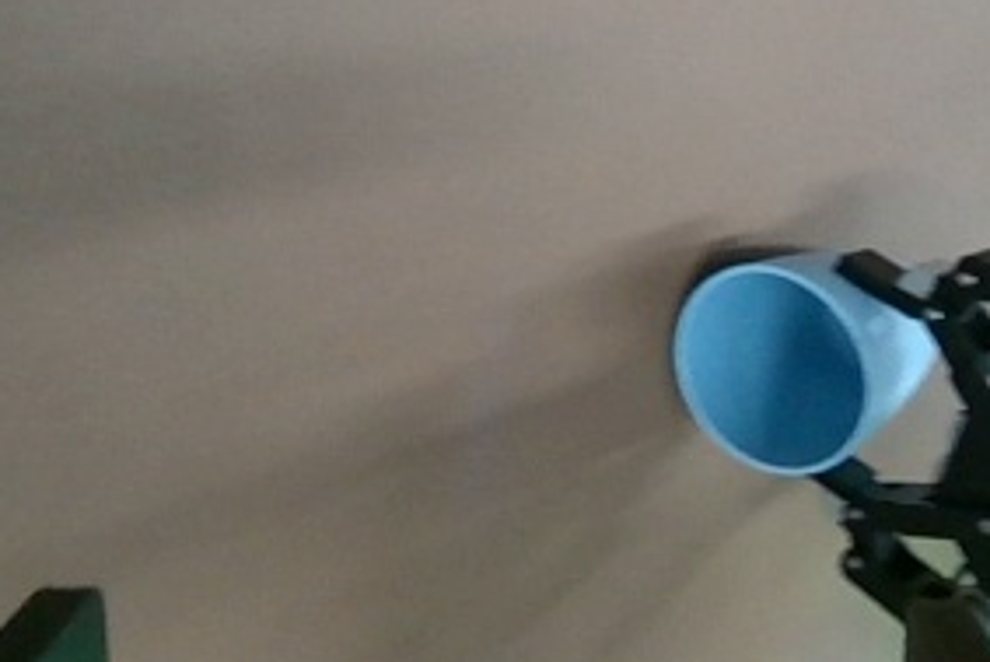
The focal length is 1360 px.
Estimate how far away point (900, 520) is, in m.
0.51
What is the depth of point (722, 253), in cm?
52.7
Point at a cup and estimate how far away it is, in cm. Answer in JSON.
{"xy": [795, 362], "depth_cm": 52.7}
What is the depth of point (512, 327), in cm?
45.2
